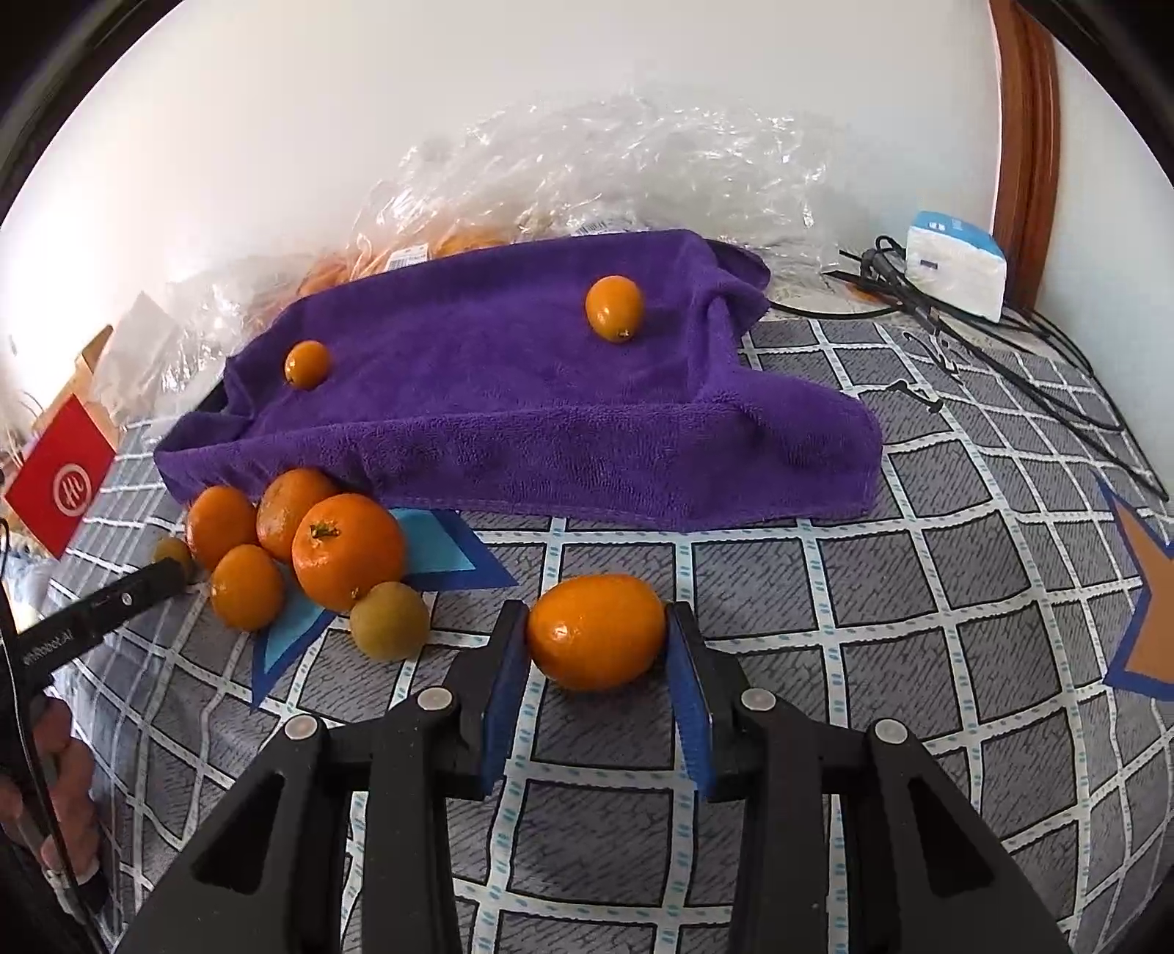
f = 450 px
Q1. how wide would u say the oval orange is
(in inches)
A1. 1.3 in wide.

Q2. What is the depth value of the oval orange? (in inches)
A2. Its depth is about 4.0 in.

